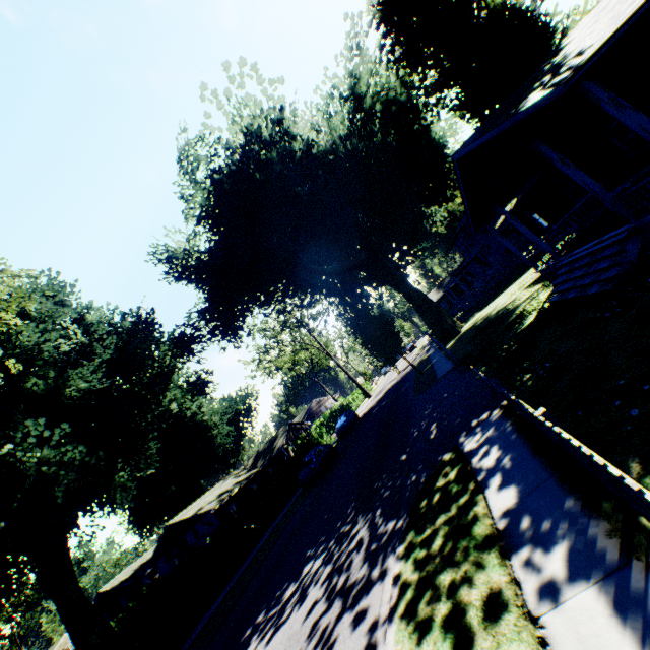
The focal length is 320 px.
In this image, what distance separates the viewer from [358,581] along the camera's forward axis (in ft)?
21.8

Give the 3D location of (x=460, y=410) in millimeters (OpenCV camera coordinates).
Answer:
(4420, 2797, 10594)

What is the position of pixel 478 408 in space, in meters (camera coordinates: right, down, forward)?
(4.50, 2.45, 9.51)

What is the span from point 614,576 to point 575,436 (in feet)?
8.72

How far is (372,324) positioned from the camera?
79.7ft

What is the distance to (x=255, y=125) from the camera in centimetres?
2708

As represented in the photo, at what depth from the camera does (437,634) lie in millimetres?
3922

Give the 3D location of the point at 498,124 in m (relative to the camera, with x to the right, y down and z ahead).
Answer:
(4.81, -5.57, 9.03)

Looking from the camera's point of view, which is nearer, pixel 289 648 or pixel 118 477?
pixel 289 648

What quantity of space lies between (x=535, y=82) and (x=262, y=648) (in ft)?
53.1

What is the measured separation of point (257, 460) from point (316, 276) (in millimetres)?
28500

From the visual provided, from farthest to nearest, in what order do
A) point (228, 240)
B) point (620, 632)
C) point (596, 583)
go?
point (228, 240) → point (596, 583) → point (620, 632)

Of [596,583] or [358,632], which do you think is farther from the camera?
[358,632]

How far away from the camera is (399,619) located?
4.64 metres

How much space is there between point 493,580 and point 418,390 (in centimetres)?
1668

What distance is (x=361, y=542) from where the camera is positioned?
26.6ft

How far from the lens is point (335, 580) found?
7.46 m

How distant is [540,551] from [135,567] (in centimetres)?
7394

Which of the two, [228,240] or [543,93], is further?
[228,240]

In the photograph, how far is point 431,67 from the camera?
1912 cm

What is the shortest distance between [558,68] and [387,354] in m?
18.9

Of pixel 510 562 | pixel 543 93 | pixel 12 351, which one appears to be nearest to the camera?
pixel 510 562

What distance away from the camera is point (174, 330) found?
32.0 metres
